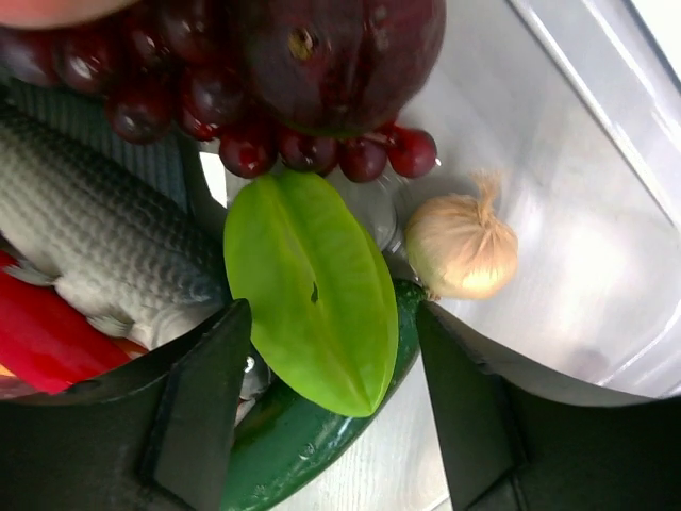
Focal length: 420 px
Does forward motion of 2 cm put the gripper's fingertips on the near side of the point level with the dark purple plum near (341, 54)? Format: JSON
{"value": false}
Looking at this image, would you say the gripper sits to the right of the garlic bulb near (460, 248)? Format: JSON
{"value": false}
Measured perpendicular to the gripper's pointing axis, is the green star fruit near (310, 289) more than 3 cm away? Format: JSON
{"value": false}
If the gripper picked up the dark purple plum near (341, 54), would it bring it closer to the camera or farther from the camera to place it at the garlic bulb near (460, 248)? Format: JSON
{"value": "farther"}
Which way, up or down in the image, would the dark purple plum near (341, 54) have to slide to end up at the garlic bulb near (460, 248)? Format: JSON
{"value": "down"}
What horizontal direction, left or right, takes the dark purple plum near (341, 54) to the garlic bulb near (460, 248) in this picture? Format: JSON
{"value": "right"}
